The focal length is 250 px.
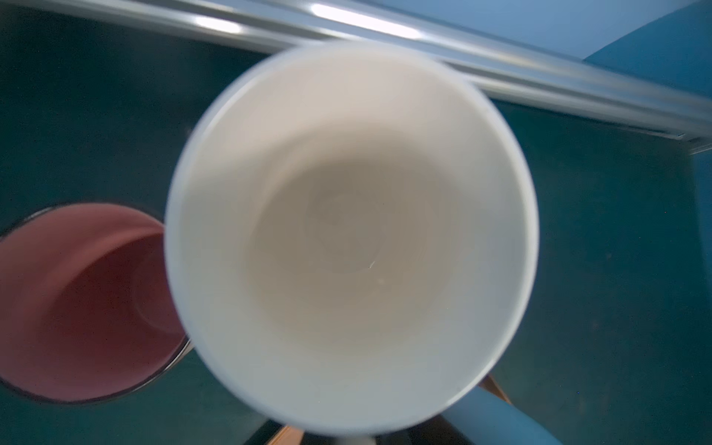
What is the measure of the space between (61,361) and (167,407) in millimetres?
126

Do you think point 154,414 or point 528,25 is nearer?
point 154,414

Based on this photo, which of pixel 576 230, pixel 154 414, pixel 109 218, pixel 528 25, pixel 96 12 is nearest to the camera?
pixel 109 218

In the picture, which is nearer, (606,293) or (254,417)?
(254,417)

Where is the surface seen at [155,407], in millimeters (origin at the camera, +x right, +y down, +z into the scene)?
(-165, 128, 210)

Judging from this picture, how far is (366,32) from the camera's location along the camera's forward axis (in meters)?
0.204

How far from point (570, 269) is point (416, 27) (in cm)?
35.5

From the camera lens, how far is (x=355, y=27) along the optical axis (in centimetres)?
20.1

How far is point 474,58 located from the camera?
230 mm

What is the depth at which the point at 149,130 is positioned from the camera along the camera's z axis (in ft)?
0.740

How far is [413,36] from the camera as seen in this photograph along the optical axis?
0.214m

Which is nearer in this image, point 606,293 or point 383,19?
point 383,19

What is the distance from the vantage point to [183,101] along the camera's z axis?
23.5cm

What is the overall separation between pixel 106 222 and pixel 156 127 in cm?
14.5

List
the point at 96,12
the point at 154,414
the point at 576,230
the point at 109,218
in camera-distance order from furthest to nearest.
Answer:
the point at 576,230
the point at 154,414
the point at 96,12
the point at 109,218

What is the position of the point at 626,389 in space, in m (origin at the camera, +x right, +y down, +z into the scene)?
(0.406, 0.197, 0.363)

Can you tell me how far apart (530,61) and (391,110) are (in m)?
0.284

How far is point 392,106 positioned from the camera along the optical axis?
64 millimetres

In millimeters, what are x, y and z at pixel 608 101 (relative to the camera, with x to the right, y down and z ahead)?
(300, -157, 290)

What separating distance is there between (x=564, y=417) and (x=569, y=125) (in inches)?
15.12

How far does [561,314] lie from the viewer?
33.9 cm

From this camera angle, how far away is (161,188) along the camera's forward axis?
0.736ft
